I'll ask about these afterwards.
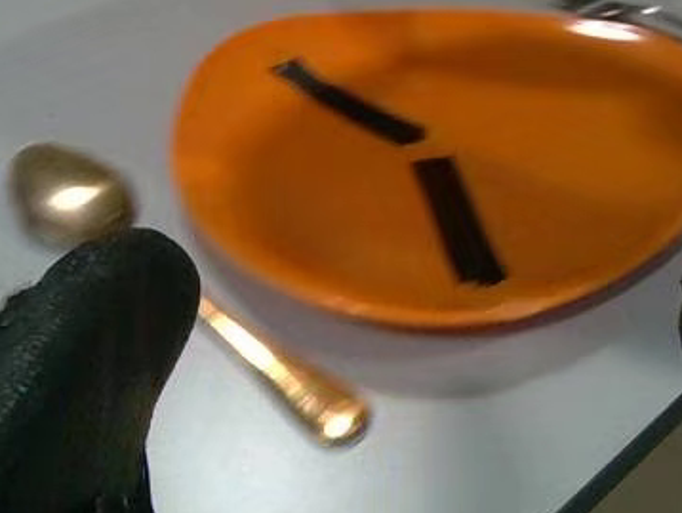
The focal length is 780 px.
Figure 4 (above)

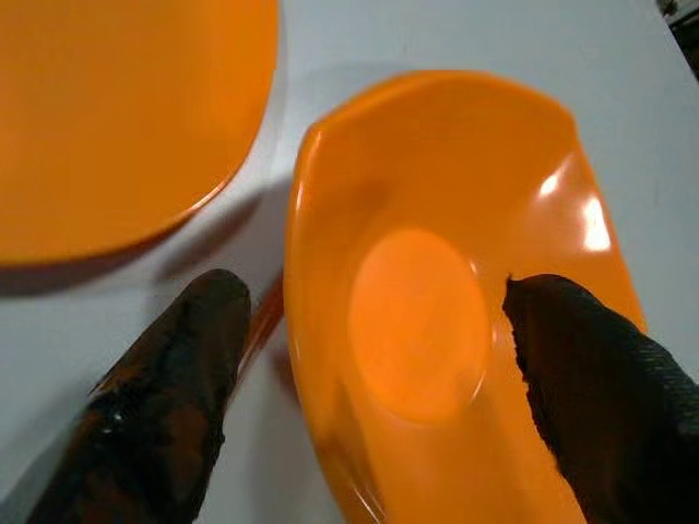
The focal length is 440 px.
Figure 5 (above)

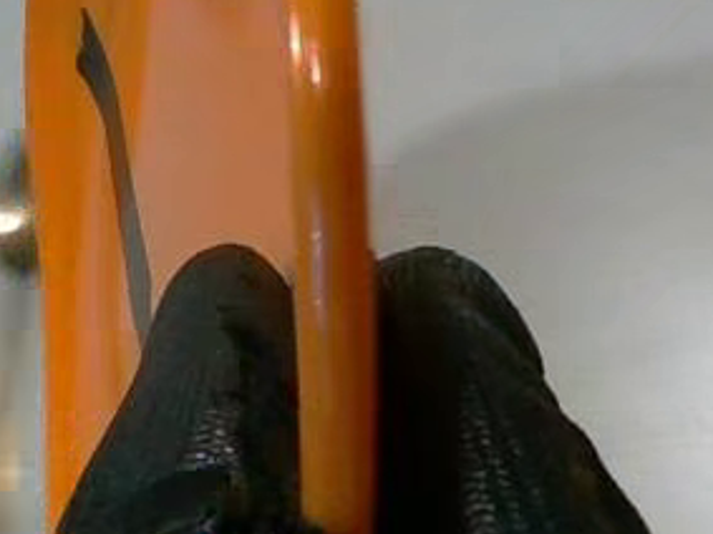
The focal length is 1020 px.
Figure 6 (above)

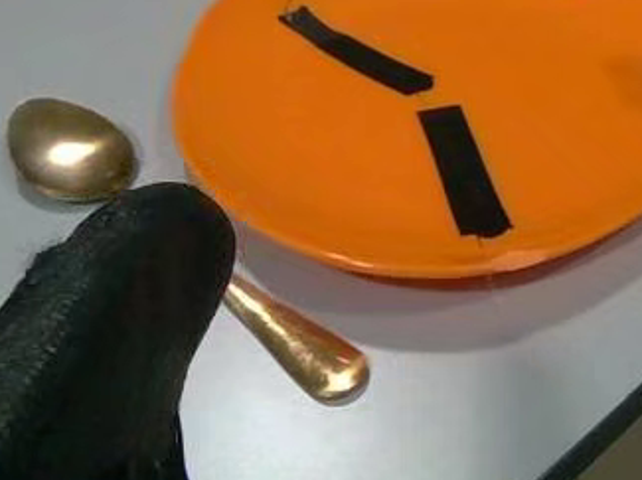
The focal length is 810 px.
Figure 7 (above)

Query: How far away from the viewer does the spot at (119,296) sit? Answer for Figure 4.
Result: 8.3 centimeters
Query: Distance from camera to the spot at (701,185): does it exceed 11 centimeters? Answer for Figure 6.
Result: yes
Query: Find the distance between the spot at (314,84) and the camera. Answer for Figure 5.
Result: 18.4 centimeters
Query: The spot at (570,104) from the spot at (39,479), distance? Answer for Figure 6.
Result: 17.4 centimeters
